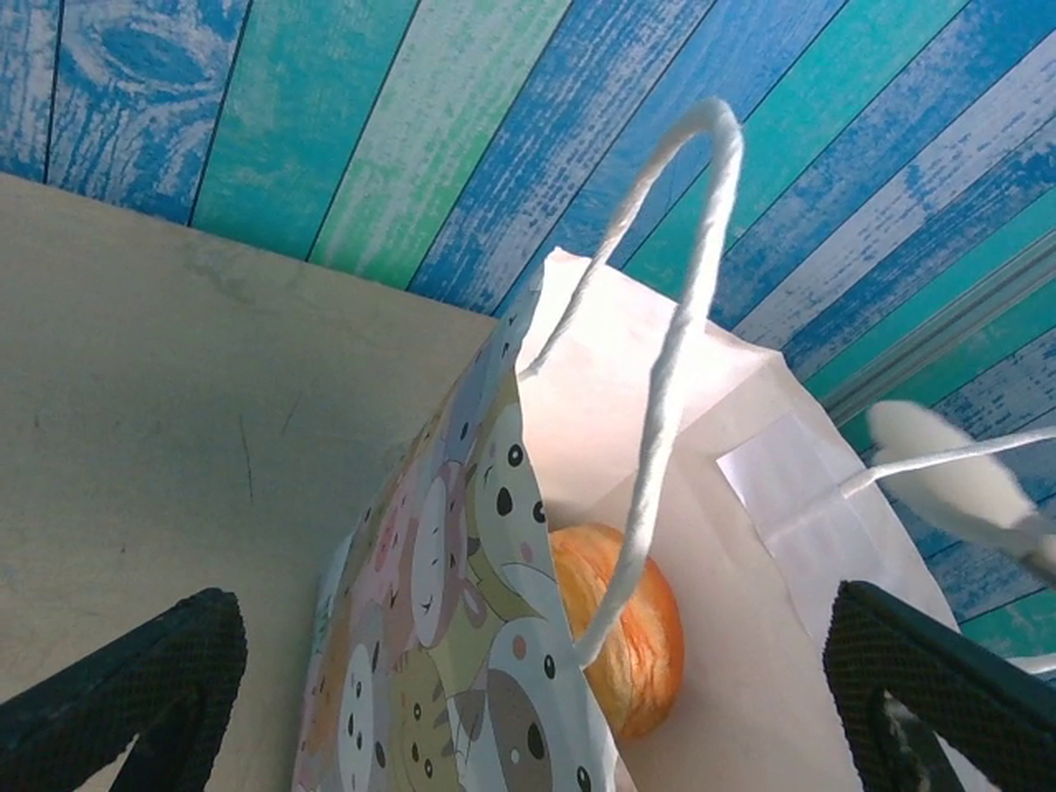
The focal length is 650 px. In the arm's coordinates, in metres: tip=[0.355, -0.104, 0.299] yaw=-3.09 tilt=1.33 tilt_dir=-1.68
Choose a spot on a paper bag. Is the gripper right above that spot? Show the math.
Paper bag: at (446, 611)
Spot straight below the gripper: (535, 620)
Offset right in the picture ≈ 0.017 m, after correcting for the viewing angle (in raw pixels, the point is left of the landing spot)
Offset up in the picture ≈ 0.040 m
Picture right, in the arm's axes = (cos(yaw), sin(yaw)) = (cos(-3.09), sin(-3.09)) = (-0.999, -0.052)
Picture up, in the arm's axes = (-sin(yaw), cos(yaw)) = (0.052, -0.999)
Move = offset right * picture right + offset up * picture up = 0.017 * (-0.999, -0.052) + 0.040 * (0.052, -0.999) = (-0.015, -0.041) m
Goal = tip + move = (0.355, -0.104) + (-0.015, -0.041) = (0.340, -0.145) m
Length of the move = sqrt((-0.015)^2 + (-0.041)^2) = 0.044 m
Lined up (within 0.02 m)? 0.044 >= 0.02, so no
